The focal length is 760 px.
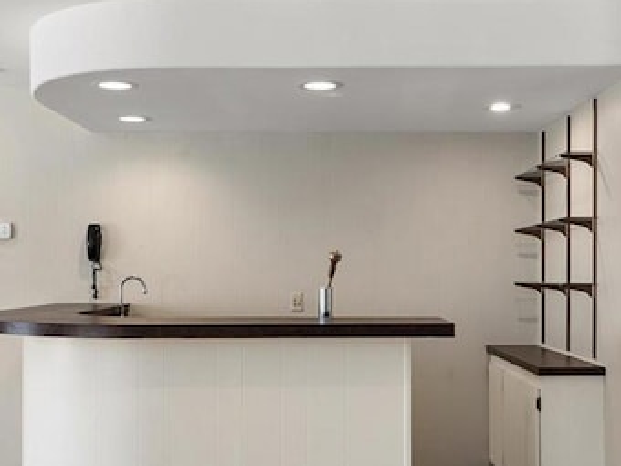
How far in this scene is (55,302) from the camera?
4.76 metres

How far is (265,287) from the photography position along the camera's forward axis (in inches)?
187

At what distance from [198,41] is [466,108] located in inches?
59.5

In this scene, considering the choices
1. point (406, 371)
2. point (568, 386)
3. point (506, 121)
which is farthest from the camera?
point (506, 121)

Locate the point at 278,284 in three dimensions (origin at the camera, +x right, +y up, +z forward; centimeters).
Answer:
(-20, -32, 475)

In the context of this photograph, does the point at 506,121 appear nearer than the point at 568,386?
No

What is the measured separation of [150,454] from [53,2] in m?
1.98

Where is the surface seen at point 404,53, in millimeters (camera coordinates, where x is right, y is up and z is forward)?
(400, 759, 3313)

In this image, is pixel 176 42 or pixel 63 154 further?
pixel 63 154

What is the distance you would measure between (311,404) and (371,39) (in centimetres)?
156

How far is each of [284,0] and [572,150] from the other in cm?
180

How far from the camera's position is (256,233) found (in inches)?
188

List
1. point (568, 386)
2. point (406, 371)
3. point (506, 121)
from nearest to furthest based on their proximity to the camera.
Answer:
point (406, 371) < point (568, 386) < point (506, 121)

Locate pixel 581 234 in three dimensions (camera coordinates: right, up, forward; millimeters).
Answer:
(1386, -12, 3919)

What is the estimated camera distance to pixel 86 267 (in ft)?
15.7

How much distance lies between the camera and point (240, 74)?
341 cm

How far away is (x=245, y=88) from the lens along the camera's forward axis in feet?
12.0

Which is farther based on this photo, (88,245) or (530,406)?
(88,245)

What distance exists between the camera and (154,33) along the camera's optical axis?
10.9 ft

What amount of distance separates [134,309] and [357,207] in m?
1.52

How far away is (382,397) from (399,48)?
4.83ft

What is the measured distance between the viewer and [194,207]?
4.79 meters

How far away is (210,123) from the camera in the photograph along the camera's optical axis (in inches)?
177
